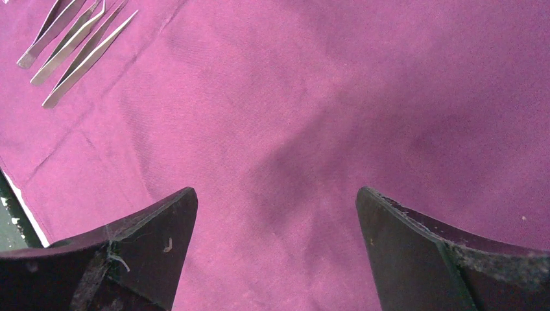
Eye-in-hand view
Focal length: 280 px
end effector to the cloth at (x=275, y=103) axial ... 8.1 centimetres
